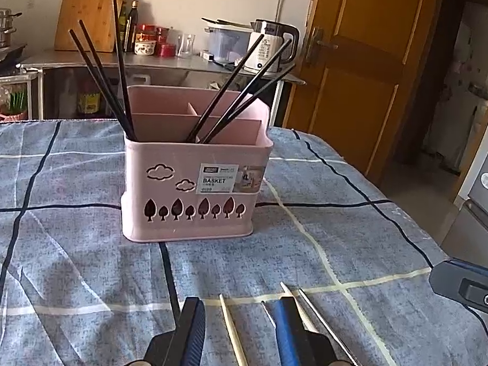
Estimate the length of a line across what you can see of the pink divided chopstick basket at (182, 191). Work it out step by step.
Physical size ≈ 13.8 cm
Edge pixels: (125, 162), (264, 170)
Size in the image = √((264 − 125)² + (170 − 162)²) = 139 px
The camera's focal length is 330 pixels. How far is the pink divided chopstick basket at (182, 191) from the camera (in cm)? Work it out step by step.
Depth = focal length × physical size ÷ size in the image = 330 × 13.8 ÷ 139 = 32.8 cm
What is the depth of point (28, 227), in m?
0.302
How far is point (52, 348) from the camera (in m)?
0.205
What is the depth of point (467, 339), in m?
0.282
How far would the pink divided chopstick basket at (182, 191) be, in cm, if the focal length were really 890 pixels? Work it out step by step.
Depth = focal length × physical size ÷ size in the image = 890 × 13.8 ÷ 139 = 88.4 cm
